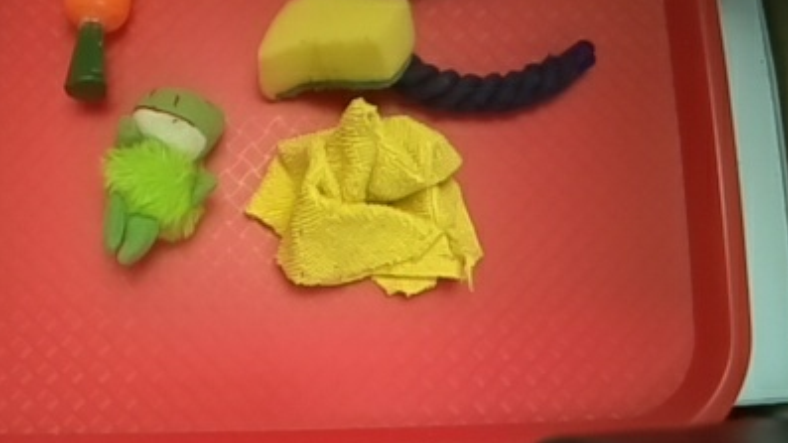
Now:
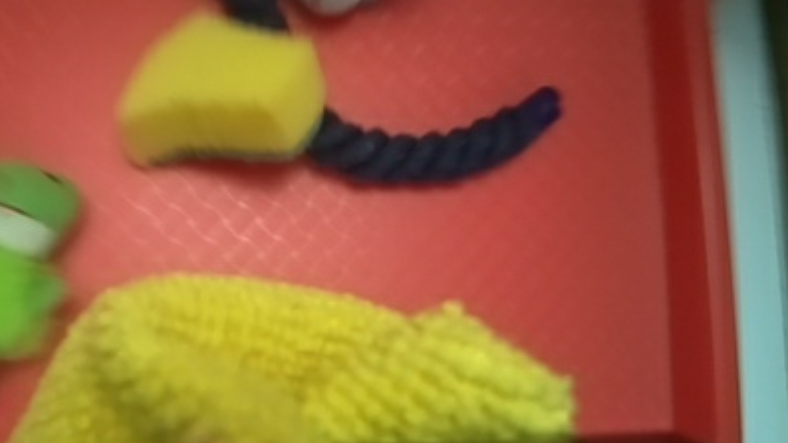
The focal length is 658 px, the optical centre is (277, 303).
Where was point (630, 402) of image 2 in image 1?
[656, 293]
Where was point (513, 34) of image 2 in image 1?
[555, 2]
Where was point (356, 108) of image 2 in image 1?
[433, 56]
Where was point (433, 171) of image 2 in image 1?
[494, 102]
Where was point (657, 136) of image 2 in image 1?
[673, 81]
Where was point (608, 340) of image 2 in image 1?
[637, 242]
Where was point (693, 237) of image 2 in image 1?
[704, 159]
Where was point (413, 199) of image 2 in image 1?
[478, 128]
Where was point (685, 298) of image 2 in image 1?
[700, 209]
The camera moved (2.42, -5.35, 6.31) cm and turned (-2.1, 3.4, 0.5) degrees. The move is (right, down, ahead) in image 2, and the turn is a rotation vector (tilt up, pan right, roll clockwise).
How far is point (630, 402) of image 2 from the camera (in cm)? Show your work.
In image 1: (656, 293)
Lens distortion: too large to triangulate
Depth by eye: about 23.8 cm
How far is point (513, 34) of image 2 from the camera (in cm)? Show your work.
In image 1: (555, 2)
Lens distortion: too large to triangulate
Depth by eye: about 23.5 cm
